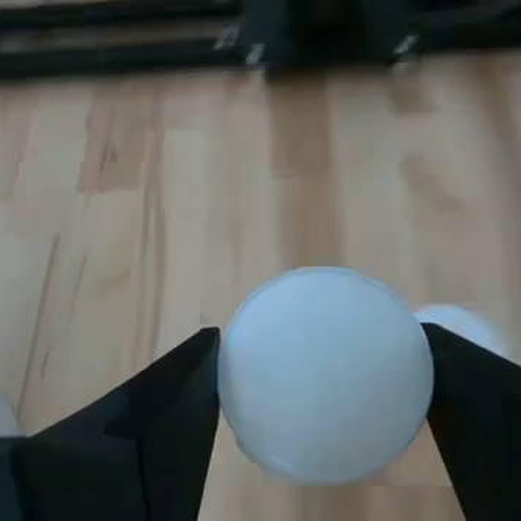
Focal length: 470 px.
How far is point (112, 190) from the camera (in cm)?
31.9
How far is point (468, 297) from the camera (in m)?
0.272
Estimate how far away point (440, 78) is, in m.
0.351
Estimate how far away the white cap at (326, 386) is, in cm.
9.4
